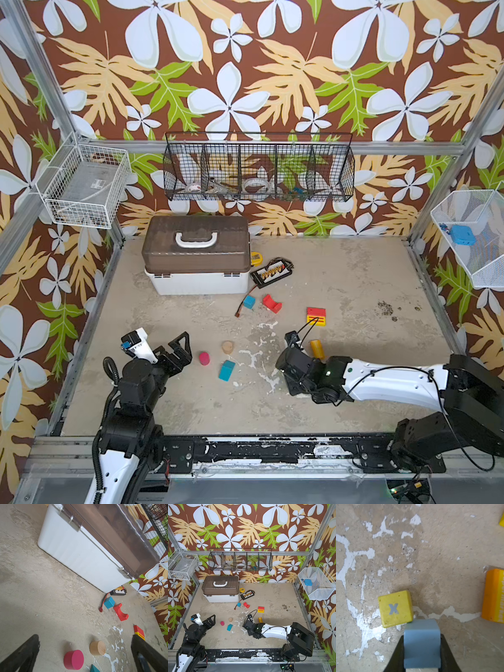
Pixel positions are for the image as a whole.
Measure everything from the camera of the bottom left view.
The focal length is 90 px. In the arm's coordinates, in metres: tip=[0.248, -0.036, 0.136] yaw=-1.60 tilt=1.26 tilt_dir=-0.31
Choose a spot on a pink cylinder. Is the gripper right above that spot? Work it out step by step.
Pink cylinder: at (73, 659)
Spot straight below the gripper: (38, 654)
Error right in the image ≈ 0.057 m
Error up in the image ≈ -0.007 m
Image right, in the arm's axes = (cos(yaw), sin(yaw)) = (cos(-1.60), sin(-1.60)) = (-0.029, -1.000)
Image up, in the arm's axes = (-sin(yaw), cos(yaw)) = (1.000, -0.029)
Move = error right × image right + error up × image up = 0.057 × (-0.029, -1.000) + (-0.007) × (1.000, -0.029) = (-0.009, -0.057) m
Goal = tip + move = (0.248, -0.036) + (-0.009, -0.057) = (0.239, -0.093) m
Distance to move = √((-0.009)² + (-0.057)²) = 0.058 m
Lined up (within 0.02 m)? 0.058 ≥ 0.02, so no
